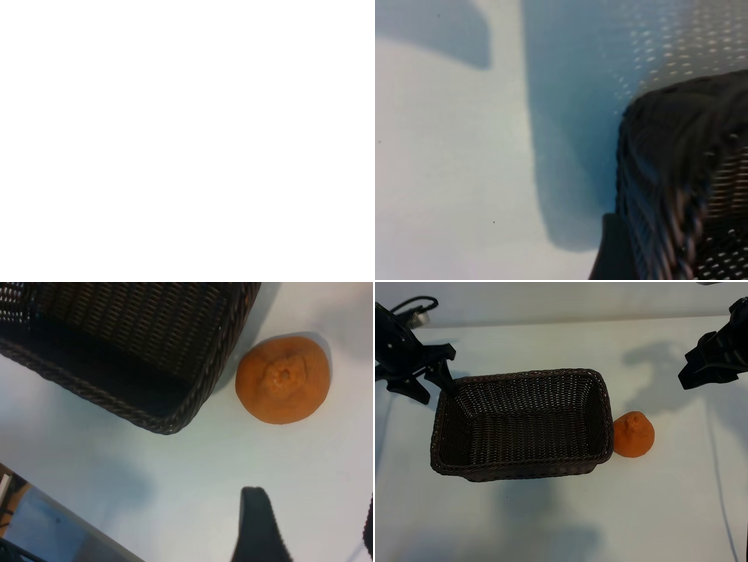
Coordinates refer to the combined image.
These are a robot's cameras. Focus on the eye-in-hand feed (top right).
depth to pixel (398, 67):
14.0 centimeters
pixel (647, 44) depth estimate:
15.8 centimeters
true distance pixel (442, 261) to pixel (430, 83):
12.0 centimeters
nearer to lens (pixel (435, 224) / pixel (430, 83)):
pixel (430, 83)
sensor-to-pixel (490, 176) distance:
17.8 centimeters
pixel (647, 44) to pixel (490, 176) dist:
11.5 centimeters
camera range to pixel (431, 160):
16.6 centimeters
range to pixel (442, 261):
19.8 centimeters
